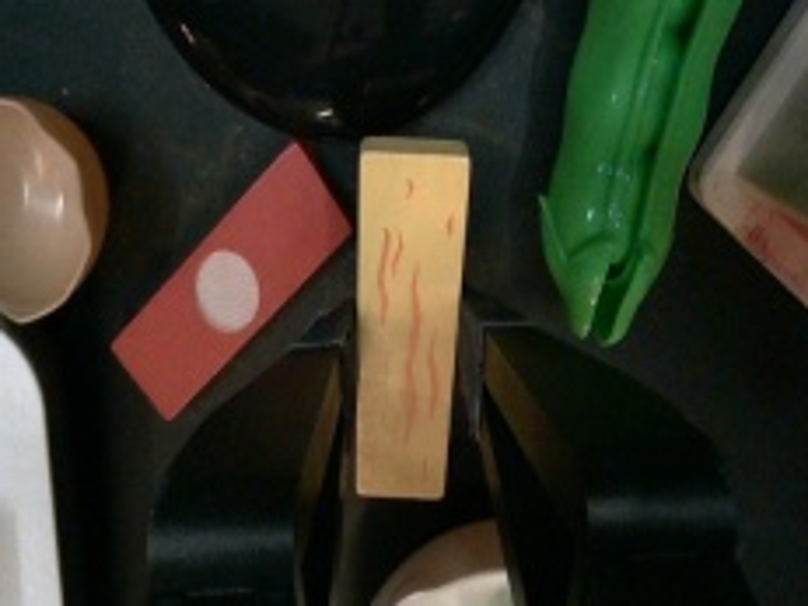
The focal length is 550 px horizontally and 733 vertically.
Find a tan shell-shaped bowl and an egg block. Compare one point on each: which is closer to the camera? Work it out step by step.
Tan shell-shaped bowl: pixel (12, 204), depth ≈ 14.8 cm
Egg block: pixel (407, 317), depth ≈ 12.7 cm
Depths: 12.7 < 14.8
Answer: egg block
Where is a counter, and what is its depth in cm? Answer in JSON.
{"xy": [512, 187], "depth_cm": 15.9}
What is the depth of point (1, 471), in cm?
14.6
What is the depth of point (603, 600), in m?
0.069
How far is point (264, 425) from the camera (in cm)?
8.6
